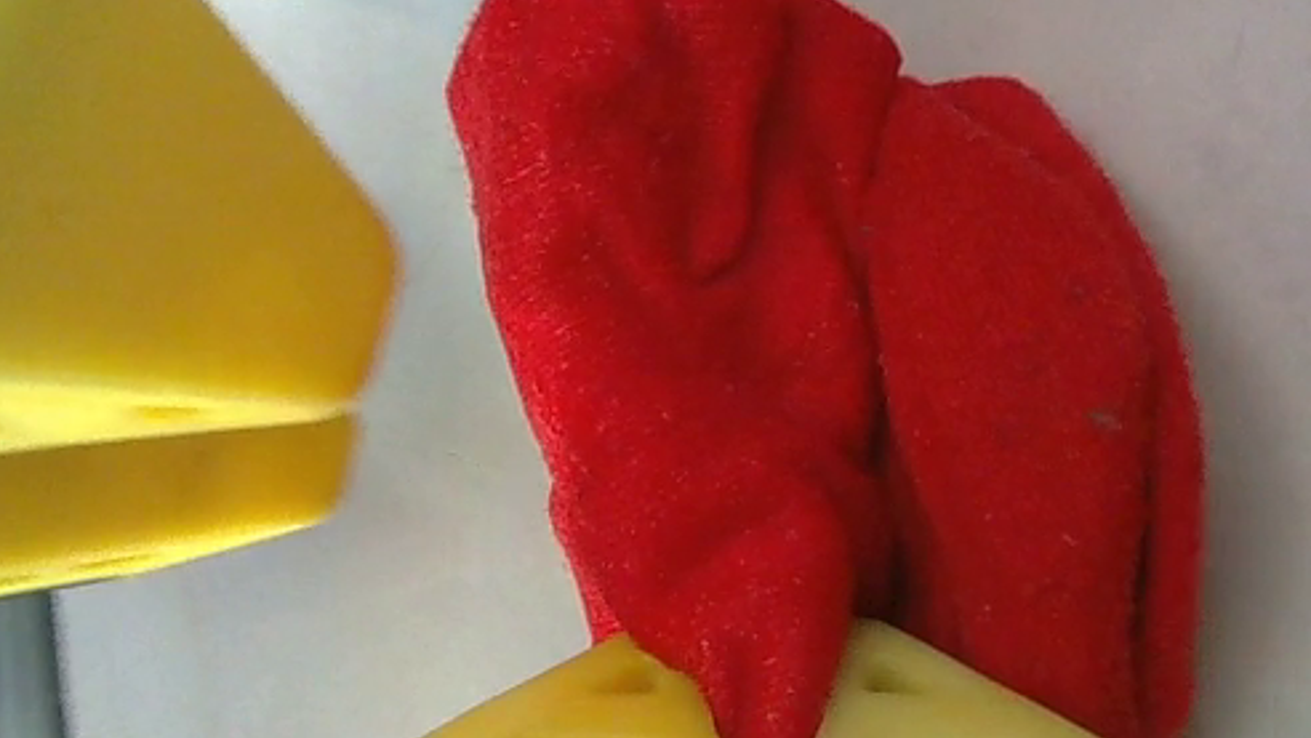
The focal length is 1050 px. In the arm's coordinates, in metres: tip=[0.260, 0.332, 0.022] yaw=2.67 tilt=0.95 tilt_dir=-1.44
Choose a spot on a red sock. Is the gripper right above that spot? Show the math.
Red sock: at (816, 366)
Where the gripper would land: (857, 678)
Gap right in the image ≈ 0.014 m (as if seen from straight overhead; perspective puts the point's pixel left of the landing spot)
Gap up in the image ≈ 0.026 m
Image right, in the arm's axes = (cos(yaw), sin(yaw)) = (cos(2.67), sin(2.67)) = (-0.891, 0.454)
Image up, in the arm's axes = (-sin(yaw), cos(yaw)) = (-0.454, -0.891)
Move = gap right · image right + gap up · image up = 0.014 · (-0.891, 0.454) + 0.026 · (-0.454, -0.891) = (-0.024, -0.017) m
Target = tip + move = (0.260, 0.332) + (-0.024, -0.017) = (0.236, 0.315) m
Length of the move = √((-0.024)² + (-0.017)²) = 0.029 m
Lined up (within 0.02 m)? 0.029 ≥ 0.02, so no
